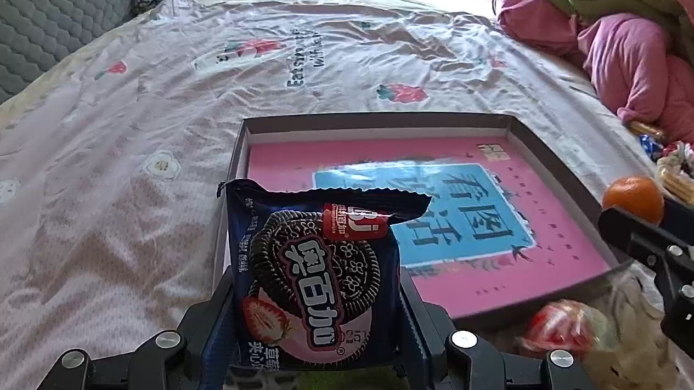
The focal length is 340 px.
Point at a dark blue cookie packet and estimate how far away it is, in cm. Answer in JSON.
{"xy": [314, 259], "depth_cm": 9.7}
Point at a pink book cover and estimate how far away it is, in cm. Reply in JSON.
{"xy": [494, 242], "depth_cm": 23.3}
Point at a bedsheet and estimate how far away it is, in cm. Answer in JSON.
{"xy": [49, 237], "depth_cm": 21.3}
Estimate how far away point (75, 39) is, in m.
0.68
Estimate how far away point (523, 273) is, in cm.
20.8
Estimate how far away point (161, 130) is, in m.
0.33
